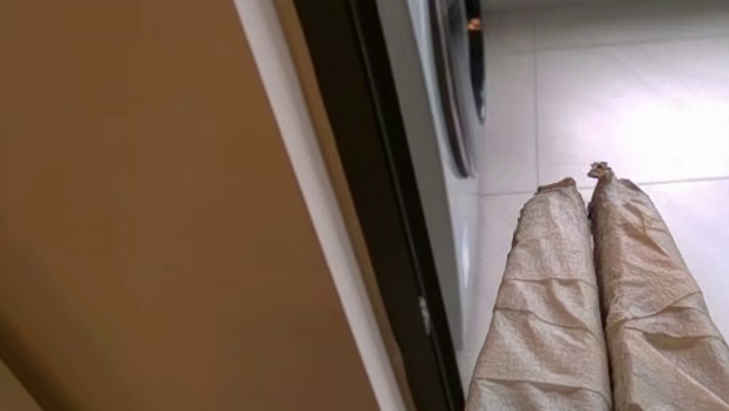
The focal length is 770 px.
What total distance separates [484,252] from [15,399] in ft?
2.950

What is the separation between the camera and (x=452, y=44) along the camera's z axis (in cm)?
104.1

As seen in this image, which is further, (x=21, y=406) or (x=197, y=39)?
(x=21, y=406)

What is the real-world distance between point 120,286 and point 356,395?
0.655 feet

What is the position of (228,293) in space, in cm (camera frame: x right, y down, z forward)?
(-9.6, 6.4, 58.9)

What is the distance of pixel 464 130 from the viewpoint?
1094 millimetres

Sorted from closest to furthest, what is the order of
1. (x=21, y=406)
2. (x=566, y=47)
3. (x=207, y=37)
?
(x=207, y=37) < (x=21, y=406) < (x=566, y=47)

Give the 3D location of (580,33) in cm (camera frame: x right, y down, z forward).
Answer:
(54.4, -43.8, 191.0)

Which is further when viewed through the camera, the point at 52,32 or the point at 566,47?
the point at 566,47

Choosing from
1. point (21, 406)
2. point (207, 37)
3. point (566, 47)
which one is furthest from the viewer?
point (566, 47)

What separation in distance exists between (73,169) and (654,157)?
121.2 cm

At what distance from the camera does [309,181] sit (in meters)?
0.544

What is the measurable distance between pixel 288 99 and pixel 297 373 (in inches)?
9.39

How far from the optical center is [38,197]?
0.555 metres

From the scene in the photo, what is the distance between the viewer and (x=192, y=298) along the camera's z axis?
0.598 m

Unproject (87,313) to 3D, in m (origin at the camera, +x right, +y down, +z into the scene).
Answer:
(-0.202, 0.081, 0.626)

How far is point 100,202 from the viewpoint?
54.8 centimetres

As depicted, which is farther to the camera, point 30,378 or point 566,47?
point 566,47

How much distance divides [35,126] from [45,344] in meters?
0.216

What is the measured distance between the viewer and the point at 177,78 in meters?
0.477

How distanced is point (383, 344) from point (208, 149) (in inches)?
10.93

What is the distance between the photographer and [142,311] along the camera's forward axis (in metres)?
0.616

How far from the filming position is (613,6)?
1983 millimetres
